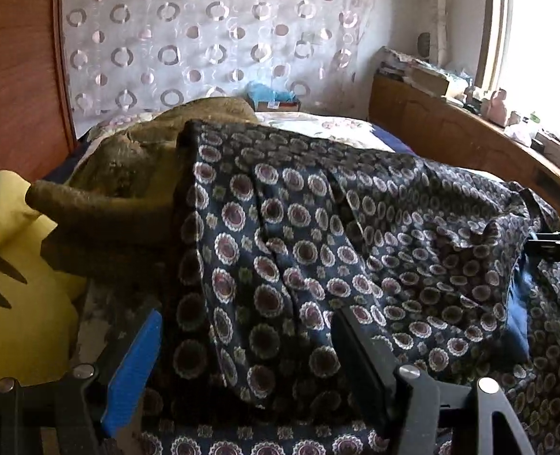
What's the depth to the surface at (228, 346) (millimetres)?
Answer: It's about 120 millimeters away.
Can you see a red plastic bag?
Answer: no
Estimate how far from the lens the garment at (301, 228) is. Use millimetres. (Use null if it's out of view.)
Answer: It's about 176 millimeters away.
